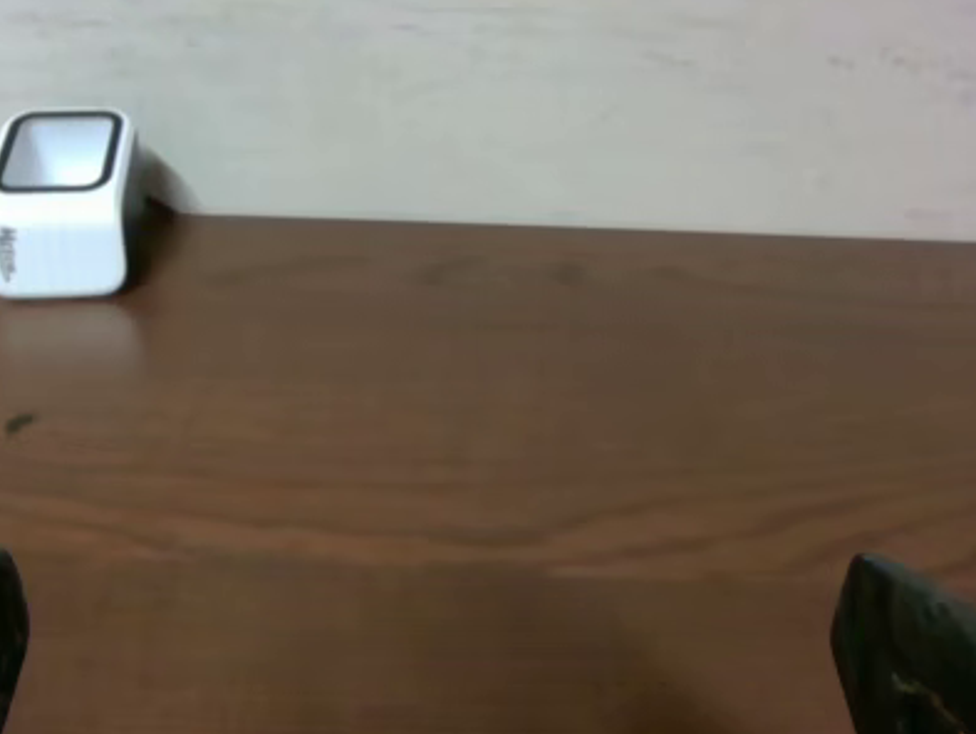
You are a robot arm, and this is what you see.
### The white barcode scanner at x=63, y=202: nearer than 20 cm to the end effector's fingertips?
no

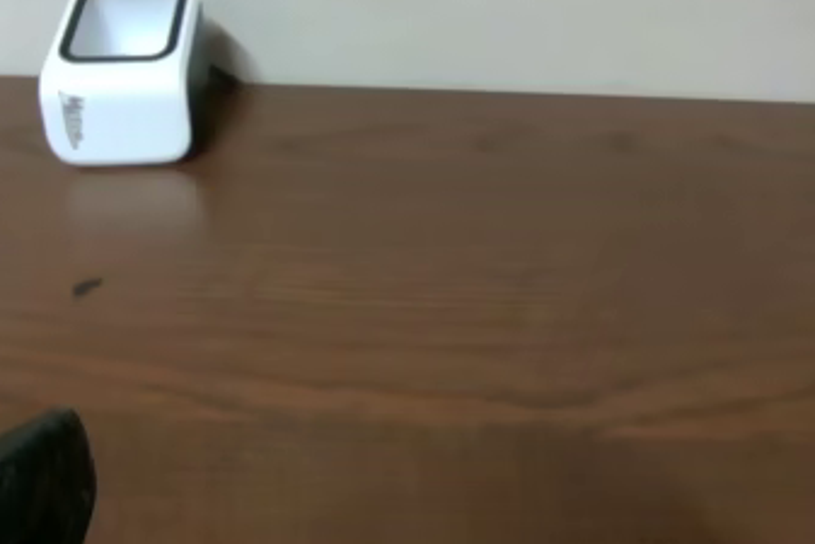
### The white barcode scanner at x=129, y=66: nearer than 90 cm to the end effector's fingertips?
yes

